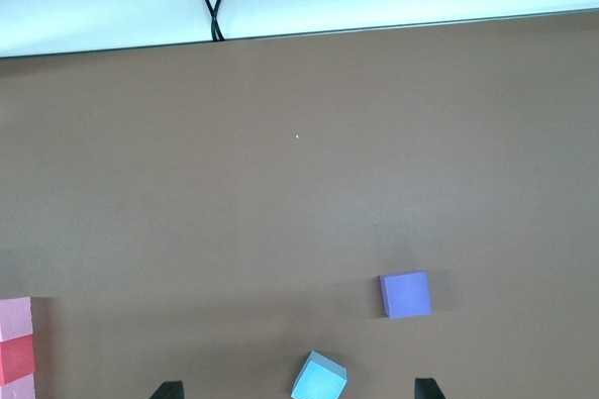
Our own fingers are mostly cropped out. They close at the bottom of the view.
Could you tell me how far to the left or right the stray light blue cube at column 321, row 379 is from the fingers (inches)?
right by 0.3 inches
Is the gripper going to be short of the stray light blue cube at column 321, row 379 even after moving 30 inches in the direction it points?
[A] No [B] Yes
A
